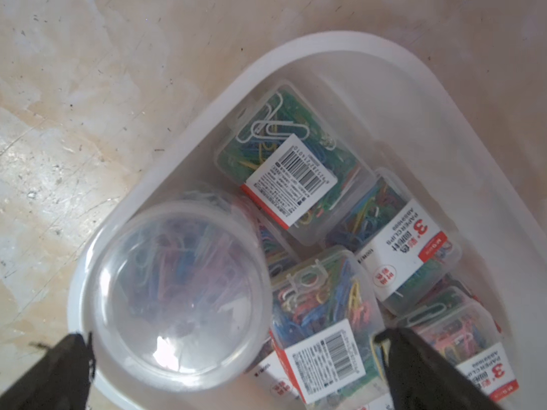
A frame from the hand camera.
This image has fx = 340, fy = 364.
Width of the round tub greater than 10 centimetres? No
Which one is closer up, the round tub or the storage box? The round tub
